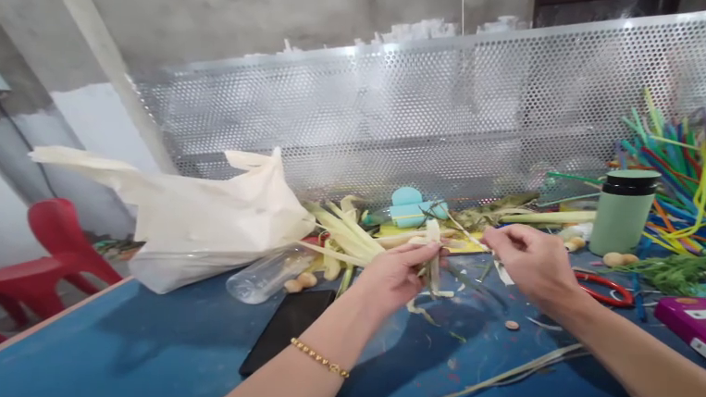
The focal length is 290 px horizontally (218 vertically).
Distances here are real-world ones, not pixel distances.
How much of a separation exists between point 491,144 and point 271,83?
55.9 centimetres

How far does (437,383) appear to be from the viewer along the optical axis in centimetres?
23.7

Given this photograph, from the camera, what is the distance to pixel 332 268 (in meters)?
0.49

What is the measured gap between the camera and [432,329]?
314 mm

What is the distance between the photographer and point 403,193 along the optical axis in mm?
731

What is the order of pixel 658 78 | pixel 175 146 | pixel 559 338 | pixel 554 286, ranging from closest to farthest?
pixel 554 286, pixel 559 338, pixel 658 78, pixel 175 146

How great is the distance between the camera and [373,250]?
0.48 meters

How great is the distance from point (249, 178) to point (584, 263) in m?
0.53

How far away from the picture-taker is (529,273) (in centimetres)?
23.2

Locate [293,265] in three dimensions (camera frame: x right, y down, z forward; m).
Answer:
(-0.109, 0.170, 0.557)

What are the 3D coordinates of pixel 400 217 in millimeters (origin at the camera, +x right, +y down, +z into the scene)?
(117, 61, 682)

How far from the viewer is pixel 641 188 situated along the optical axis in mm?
379

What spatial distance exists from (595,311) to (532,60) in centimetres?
73.2

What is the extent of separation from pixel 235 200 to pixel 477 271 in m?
0.39

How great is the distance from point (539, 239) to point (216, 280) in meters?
0.57

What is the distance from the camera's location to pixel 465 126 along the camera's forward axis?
741 mm

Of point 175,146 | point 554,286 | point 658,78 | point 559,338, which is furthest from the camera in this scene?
point 175,146

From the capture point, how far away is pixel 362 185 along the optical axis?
0.91 m

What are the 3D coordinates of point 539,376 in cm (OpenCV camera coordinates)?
(17.5, 22.2, 22.2)

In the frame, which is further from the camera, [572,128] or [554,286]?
[572,128]

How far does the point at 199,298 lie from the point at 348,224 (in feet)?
0.99

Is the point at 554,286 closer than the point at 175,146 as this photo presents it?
Yes
